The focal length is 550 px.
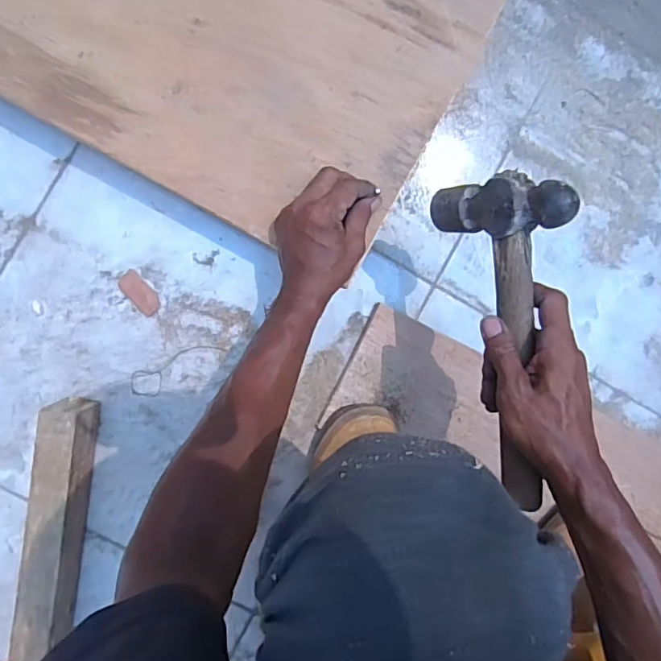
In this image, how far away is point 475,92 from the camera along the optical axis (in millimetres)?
589

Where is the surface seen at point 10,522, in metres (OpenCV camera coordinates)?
(-0.323, 0.191, 0.589)

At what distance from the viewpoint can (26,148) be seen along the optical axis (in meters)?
0.55

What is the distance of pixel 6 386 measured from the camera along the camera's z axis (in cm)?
58.1

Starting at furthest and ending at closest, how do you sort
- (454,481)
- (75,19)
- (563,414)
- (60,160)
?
(60,160)
(75,19)
(563,414)
(454,481)

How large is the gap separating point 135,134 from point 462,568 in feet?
1.51

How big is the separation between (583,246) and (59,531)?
0.61m

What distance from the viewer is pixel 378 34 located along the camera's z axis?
0.50 metres

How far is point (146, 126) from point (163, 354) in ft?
0.76

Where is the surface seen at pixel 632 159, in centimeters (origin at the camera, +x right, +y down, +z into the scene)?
(35.3, -20.1, 60.6)

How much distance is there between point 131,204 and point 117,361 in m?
0.17

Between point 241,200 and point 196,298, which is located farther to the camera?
point 196,298

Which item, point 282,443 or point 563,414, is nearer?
point 563,414

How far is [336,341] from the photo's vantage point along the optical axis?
0.60 metres

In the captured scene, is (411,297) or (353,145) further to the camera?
(411,297)

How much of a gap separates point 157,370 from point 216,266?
12.7 centimetres

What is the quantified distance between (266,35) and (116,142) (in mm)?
172

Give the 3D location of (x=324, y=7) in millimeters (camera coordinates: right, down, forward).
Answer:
(-5, -310, 497)

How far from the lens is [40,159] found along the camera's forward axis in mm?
557

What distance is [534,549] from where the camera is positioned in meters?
0.21

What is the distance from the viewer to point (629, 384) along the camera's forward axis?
2.056ft

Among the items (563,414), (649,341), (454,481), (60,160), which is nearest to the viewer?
(454,481)

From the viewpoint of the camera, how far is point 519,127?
59.6 centimetres
